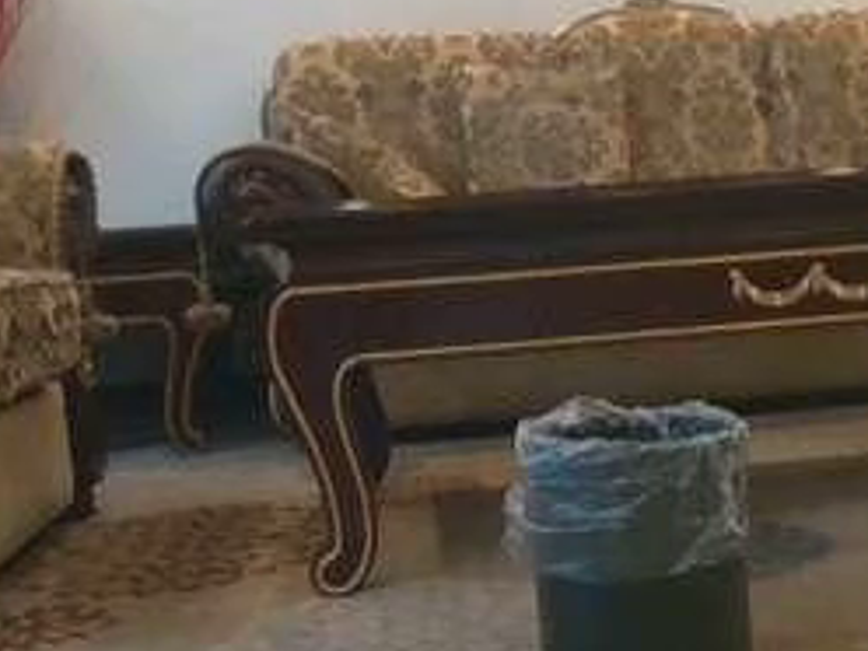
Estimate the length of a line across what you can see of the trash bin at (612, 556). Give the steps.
Physical span ≈ 20.6 cm
Opposite edges: (531, 560), (744, 551)
Span in the image = √((744 - 531)² + (560 - 551)²) = 213 px
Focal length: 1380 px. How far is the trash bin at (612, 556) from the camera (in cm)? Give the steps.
Distance from the camera = focal length · physical span / span in the image = 1380 · 20.6 / 213 = 133.5 cm
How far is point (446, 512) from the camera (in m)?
2.318
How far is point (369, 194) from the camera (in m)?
3.023
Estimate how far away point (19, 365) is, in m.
1.918
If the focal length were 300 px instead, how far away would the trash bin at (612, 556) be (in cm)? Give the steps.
Distance from the camera = focal length · physical span / span in the image = 300 · 20.6 / 213 = 29.0 cm
